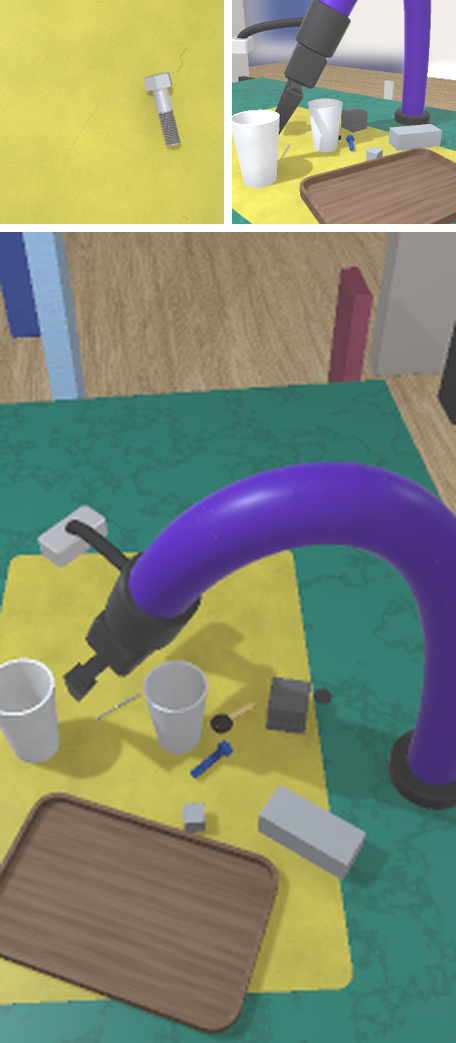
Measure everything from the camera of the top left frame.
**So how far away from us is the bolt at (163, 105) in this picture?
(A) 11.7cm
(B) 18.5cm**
B

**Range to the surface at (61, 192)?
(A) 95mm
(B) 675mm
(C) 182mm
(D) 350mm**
C

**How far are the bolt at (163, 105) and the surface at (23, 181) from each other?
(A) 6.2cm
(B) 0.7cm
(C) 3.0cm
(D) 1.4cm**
A

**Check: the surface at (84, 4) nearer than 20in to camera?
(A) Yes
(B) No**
A

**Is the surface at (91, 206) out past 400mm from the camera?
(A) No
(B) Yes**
A

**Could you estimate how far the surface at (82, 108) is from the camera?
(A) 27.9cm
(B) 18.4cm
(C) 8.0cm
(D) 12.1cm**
B

